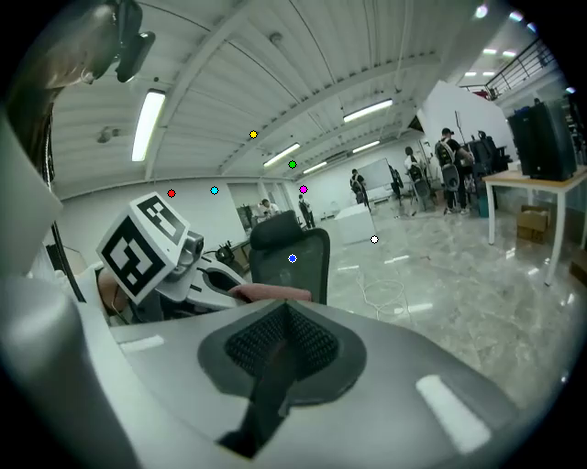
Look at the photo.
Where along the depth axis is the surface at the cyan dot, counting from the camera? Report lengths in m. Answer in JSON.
{"value_m": 3.55}
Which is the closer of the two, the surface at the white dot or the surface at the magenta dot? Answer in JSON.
{"value": "surface at the white dot"}
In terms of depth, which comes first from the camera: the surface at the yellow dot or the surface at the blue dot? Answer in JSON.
{"value": "surface at the blue dot"}
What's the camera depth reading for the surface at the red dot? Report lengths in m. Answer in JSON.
{"value_m": 2.54}
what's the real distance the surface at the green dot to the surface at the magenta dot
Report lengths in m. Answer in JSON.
{"value_m": 1.17}
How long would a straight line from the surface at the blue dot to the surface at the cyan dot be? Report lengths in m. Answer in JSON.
{"value_m": 3.77}
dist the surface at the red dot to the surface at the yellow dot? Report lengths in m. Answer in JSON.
{"value_m": 2.30}
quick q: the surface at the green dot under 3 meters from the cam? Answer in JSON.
{"value": false}
